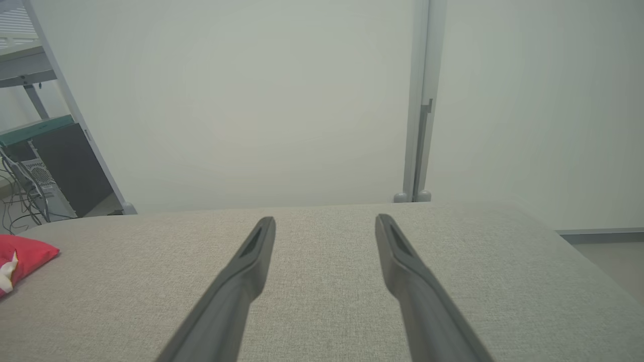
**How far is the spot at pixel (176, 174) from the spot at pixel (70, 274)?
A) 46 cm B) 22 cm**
A) 46 cm

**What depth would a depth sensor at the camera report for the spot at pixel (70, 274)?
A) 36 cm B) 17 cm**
A) 36 cm

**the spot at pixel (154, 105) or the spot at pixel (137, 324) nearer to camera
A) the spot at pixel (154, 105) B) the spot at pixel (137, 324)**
B) the spot at pixel (137, 324)

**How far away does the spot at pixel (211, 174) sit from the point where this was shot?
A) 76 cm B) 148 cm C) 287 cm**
A) 76 cm

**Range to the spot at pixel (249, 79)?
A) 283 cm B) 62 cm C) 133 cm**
B) 62 cm

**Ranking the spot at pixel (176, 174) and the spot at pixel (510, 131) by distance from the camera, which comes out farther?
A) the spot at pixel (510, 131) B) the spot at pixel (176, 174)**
B) the spot at pixel (176, 174)

